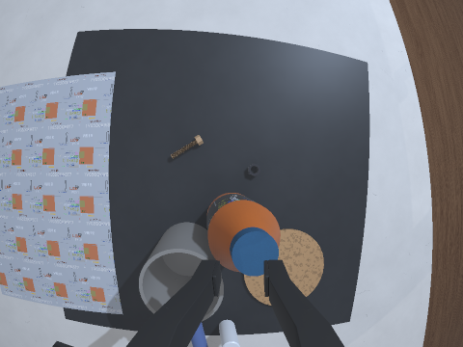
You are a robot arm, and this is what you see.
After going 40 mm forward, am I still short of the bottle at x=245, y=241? No
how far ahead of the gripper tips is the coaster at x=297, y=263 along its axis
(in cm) Around 15.3 cm
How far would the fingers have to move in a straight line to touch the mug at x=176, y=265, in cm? Around 16.9 cm
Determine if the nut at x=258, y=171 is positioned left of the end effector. No
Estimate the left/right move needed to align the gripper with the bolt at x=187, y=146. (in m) Left 0.065 m
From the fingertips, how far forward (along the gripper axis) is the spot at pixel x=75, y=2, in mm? Around 162 mm
